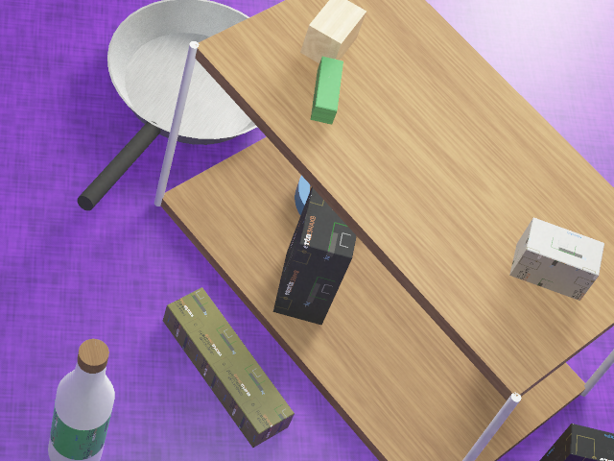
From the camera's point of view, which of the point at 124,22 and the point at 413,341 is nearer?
the point at 413,341

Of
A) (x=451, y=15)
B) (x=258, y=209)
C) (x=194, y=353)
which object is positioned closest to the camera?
(x=194, y=353)

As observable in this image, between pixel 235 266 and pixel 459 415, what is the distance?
0.327 metres

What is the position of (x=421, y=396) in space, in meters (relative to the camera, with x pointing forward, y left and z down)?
(1.675, -0.138, 0.199)

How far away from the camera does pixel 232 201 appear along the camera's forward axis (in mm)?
1772

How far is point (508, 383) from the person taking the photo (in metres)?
1.366

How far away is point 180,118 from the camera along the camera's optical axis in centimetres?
161.8

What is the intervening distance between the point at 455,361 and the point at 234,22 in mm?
567

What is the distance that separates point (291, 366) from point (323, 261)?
161 mm

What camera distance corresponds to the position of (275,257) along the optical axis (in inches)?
68.46

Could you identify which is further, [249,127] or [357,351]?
[249,127]

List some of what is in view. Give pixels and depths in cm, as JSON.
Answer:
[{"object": "block", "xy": [326, 90], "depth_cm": 148.8}, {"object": "pan", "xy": [156, 81], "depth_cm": 186.9}]

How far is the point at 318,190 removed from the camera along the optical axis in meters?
1.460

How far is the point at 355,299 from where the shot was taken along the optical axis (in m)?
1.731

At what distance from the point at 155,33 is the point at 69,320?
1.516 ft

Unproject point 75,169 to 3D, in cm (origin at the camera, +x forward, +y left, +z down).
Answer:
(176.7, 29.4, -7.7)

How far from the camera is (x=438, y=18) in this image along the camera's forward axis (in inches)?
63.75

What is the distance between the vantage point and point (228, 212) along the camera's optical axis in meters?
1.761
